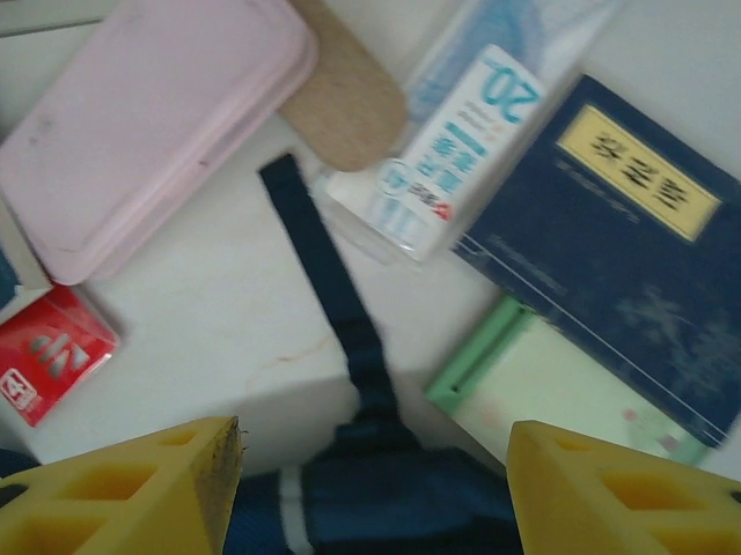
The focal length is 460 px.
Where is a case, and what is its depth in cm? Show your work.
Location: (174, 80)
Edge pixels: (81, 51), (206, 176)
Size in the image = sqrt((206 - 81)^2 + (176 - 51)^2) = 177 px
Physical size ≈ 9.2 cm
Distance = focal length * physical size / size in the image = 460 * 9.2 / 177 = 23.9 cm
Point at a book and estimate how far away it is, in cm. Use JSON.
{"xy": [24, 282], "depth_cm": 24.3}
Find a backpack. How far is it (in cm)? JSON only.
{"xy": [374, 494], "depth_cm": 22.6}
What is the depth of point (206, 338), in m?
0.28
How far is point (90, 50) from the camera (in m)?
0.24
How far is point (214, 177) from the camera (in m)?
0.29
